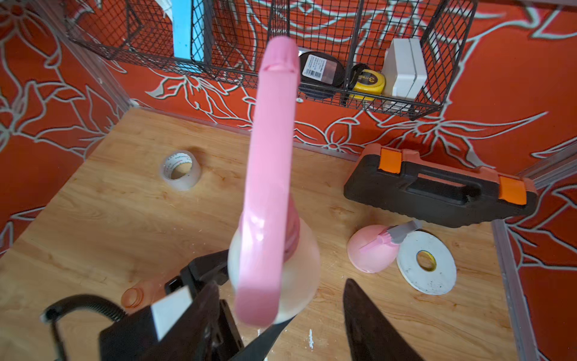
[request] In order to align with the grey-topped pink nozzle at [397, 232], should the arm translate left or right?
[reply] Right
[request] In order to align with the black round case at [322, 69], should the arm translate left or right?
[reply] Right
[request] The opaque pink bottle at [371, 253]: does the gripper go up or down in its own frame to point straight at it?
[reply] Down
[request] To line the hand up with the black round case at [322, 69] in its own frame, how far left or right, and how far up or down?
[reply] Right 2.4 in / up 3.4 in
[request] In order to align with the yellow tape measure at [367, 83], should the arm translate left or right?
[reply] Right
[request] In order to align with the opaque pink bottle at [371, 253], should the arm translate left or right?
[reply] Right
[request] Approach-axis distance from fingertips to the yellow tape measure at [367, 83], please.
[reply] 10.5 in
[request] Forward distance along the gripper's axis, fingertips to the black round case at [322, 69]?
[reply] 11.7 in
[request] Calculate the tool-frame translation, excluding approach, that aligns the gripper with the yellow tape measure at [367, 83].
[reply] Right 4.9 in / up 2.7 in
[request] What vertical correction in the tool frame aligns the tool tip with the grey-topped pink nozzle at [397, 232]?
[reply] Down 4.5 in
